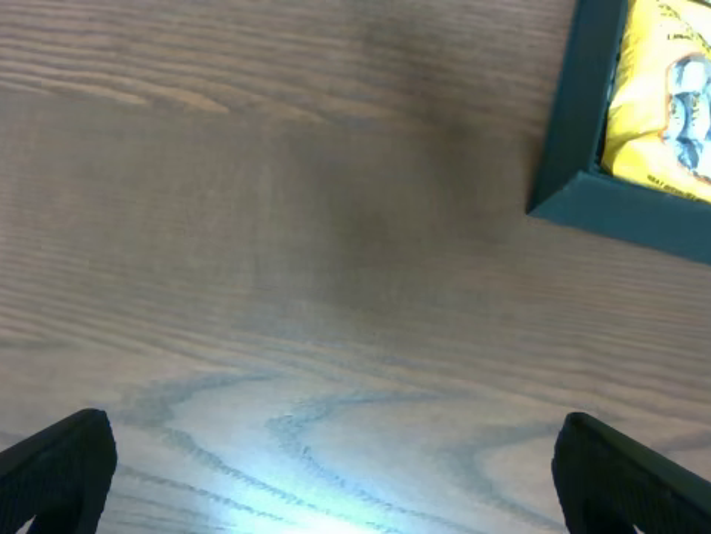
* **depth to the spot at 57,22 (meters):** 0.357
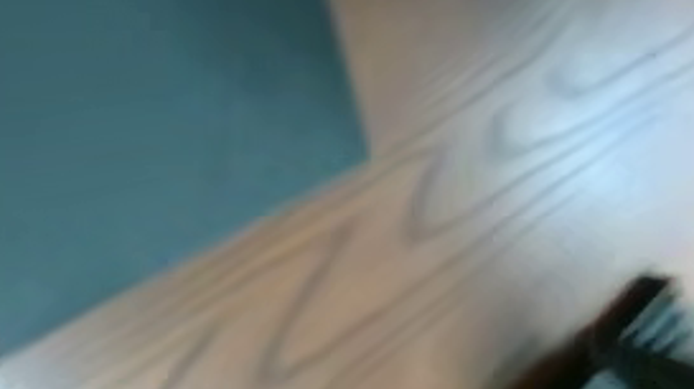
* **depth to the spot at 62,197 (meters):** 0.296
